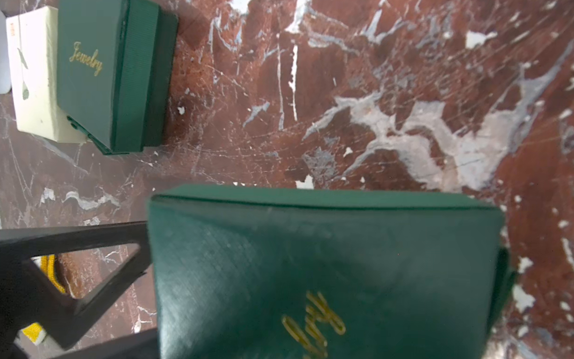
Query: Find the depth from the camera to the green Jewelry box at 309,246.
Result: Approximately 2.9 inches.
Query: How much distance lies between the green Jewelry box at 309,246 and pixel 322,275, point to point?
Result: Approximately 0.3 inches.
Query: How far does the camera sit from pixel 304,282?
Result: Approximately 2.9 inches.
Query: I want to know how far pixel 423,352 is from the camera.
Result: Approximately 2.8 inches.
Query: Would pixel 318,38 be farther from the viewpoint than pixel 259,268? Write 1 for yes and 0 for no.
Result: 1
